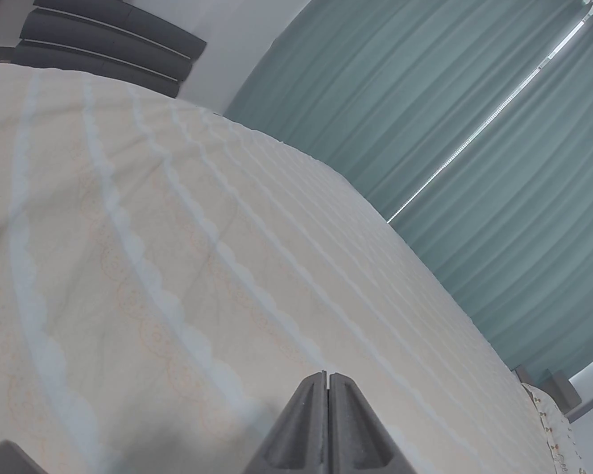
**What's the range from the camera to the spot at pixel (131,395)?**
8.5 centimetres

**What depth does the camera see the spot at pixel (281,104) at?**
161.8 centimetres

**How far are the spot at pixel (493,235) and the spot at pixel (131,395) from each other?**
148.3 centimetres

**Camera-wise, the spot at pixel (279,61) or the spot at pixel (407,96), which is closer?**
the spot at pixel (407,96)

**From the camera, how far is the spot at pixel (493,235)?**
100.5 centimetres

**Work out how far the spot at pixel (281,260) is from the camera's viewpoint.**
25.3 centimetres

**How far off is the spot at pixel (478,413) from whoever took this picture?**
25.9 centimetres

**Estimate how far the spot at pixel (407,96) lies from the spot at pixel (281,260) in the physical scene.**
144.0 centimetres

